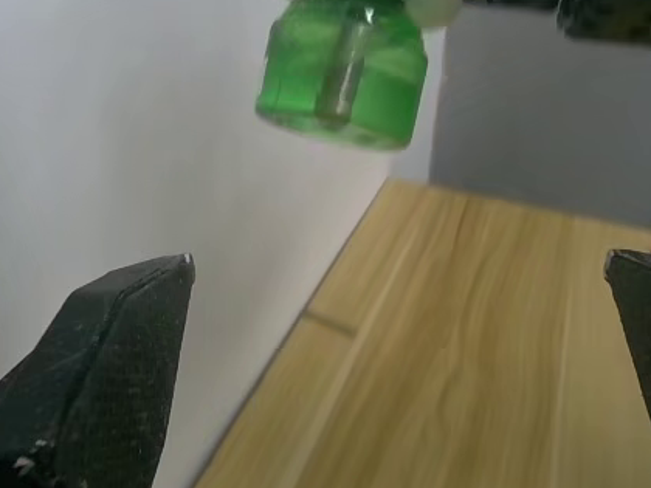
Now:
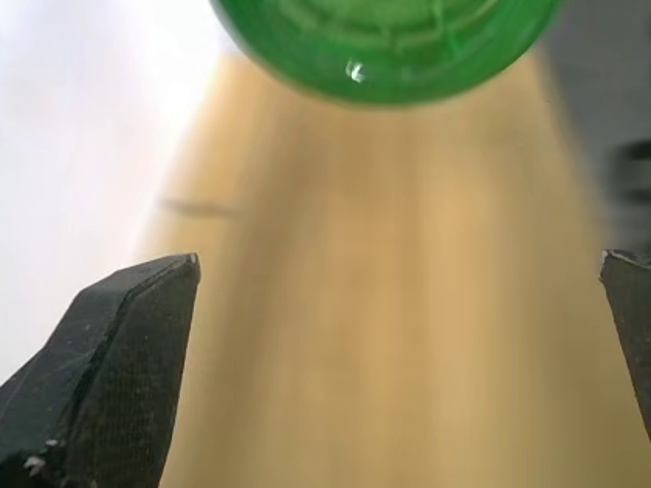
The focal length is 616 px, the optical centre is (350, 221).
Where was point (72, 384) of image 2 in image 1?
on the gripper
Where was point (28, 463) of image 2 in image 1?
on the gripper
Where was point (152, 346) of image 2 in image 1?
on the gripper
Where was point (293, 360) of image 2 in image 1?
out of view
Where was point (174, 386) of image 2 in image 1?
on the gripper
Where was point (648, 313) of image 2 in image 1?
on the gripper
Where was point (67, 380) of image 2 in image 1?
on the gripper
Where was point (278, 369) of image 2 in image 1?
out of view
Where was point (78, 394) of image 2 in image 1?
on the gripper
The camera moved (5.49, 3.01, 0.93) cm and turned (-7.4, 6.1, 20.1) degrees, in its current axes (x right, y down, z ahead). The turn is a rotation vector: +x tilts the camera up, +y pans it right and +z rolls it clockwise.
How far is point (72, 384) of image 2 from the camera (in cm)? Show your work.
Same point in image 1: it moves with the camera, so can't triangulate
Estimated depth ≈ 6.2 cm
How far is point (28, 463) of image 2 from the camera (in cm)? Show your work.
Same point in image 1: it moves with the camera, so can't triangulate
Estimated depth ≈ 5.5 cm
